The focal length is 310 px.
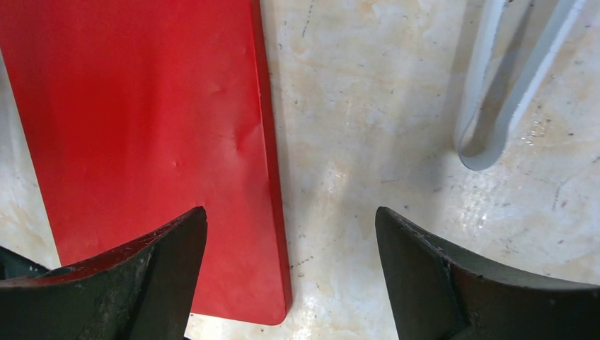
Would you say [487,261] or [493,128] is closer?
[487,261]

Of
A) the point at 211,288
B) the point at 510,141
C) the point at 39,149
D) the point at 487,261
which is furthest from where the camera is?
the point at 39,149

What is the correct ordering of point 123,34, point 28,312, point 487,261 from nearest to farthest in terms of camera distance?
point 28,312 < point 487,261 < point 123,34

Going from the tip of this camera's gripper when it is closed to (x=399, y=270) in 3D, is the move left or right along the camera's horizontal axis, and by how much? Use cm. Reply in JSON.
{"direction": "right", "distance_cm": 4.2}

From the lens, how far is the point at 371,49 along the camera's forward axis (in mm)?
151

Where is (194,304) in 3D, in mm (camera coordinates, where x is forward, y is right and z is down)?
(219, -76, 95)

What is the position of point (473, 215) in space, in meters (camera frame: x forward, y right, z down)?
(0.152, 0.087, 0.022)

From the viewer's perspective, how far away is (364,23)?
14.9 cm

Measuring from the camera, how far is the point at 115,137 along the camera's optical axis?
20.7 centimetres

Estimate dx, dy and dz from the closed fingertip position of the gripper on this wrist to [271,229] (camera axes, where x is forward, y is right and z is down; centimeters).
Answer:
(3.4, -1.3, 1.4)

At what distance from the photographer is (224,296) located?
0.683 ft

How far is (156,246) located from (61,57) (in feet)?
0.62

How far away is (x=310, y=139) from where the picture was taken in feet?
0.56

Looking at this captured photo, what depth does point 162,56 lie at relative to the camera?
0.18 m

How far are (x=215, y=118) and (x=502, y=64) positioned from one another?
147mm

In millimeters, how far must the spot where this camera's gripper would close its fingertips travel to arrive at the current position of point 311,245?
45

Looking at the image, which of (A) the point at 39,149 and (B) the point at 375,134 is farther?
(A) the point at 39,149

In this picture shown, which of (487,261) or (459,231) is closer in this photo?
(487,261)

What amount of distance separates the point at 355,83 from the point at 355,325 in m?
0.14

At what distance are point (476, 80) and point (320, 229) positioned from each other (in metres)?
0.11

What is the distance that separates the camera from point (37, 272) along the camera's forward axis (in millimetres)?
282

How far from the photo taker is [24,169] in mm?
256

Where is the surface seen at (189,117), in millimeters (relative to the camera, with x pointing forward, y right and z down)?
(184, -67, -33)

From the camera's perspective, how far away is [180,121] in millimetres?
187

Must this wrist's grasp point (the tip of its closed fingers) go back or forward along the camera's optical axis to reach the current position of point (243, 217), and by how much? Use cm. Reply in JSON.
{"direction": "forward", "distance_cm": 3.9}

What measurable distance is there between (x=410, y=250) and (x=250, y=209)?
104 mm
